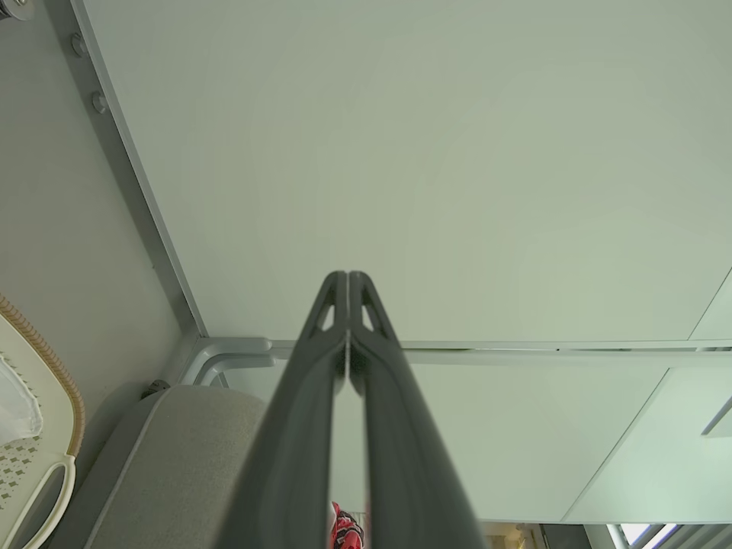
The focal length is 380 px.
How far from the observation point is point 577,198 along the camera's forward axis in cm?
64.5

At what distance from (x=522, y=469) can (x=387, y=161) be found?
104.9 centimetres

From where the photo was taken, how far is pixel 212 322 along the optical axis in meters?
0.86

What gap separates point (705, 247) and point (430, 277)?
0.49 metres

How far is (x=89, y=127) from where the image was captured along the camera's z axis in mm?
594

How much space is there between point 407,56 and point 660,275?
61.9 centimetres

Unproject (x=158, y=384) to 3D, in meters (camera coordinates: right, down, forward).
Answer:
(-0.457, 0.245, 0.790)

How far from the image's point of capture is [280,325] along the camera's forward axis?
2.825 ft

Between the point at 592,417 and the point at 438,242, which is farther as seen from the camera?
the point at 592,417

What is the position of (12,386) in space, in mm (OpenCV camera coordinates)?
(-399, 129, 379)

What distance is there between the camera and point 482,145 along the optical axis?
0.60 metres

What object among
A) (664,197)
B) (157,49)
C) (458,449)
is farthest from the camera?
(458,449)

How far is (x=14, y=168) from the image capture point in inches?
18.08

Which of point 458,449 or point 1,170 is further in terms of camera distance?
point 458,449

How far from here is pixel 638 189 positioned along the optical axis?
2.067ft

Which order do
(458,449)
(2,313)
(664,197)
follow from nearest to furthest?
(2,313) < (664,197) < (458,449)

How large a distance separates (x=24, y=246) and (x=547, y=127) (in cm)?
79.2

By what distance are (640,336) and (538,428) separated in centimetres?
37.4

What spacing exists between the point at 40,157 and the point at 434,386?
36.59 inches

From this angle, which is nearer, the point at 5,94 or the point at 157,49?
the point at 5,94

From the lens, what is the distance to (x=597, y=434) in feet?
3.42

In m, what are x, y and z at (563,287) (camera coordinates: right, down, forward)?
(0.387, 0.024, 0.760)

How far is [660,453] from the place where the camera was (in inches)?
42.36
